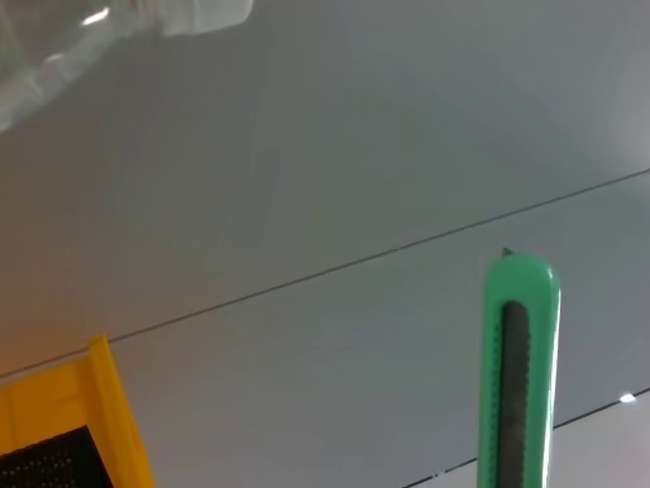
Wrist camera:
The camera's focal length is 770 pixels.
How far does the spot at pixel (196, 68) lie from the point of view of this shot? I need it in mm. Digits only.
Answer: 420
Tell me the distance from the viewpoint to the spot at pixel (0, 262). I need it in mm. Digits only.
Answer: 456
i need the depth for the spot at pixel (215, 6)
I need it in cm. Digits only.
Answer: 14
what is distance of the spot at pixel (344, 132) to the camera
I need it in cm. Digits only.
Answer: 49
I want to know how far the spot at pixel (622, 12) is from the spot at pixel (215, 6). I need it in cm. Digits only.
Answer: 45
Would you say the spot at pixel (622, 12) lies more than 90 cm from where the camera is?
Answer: No.
